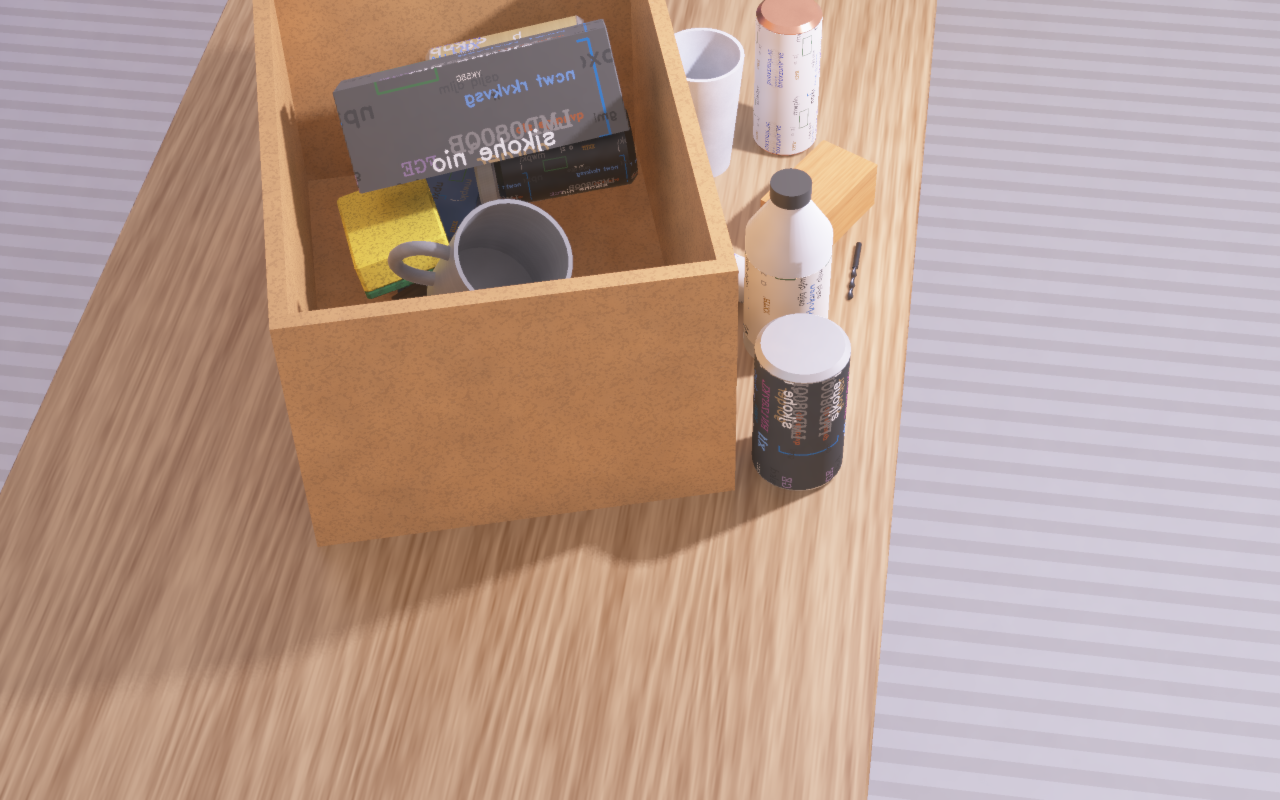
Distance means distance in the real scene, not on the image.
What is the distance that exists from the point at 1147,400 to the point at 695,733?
138.6 cm

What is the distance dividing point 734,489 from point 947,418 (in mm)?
1127

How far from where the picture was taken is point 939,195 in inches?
112.09

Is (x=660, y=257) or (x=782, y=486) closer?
(x=782, y=486)

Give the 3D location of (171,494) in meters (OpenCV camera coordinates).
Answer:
(-0.339, 0.068, 1.500)

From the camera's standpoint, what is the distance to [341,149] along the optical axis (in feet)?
5.587

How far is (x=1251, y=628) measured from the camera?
7.700 feet

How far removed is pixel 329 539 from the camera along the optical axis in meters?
1.460

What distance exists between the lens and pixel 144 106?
9.890 ft

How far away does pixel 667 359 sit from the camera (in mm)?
1379

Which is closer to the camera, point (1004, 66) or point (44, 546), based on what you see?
point (44, 546)

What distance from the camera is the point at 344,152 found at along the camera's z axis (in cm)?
170.6

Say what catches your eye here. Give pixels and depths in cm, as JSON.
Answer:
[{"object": "can", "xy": [786, 75], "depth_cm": 166.6}, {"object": "bottle", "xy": [786, 256], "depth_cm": 148.6}]

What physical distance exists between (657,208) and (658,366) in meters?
0.290

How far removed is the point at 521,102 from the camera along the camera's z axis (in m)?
1.478

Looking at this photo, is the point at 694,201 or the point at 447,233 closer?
the point at 694,201

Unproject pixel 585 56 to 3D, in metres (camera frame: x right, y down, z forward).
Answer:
(-0.039, -0.244, 1.472)

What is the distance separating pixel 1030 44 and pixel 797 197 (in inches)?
67.35
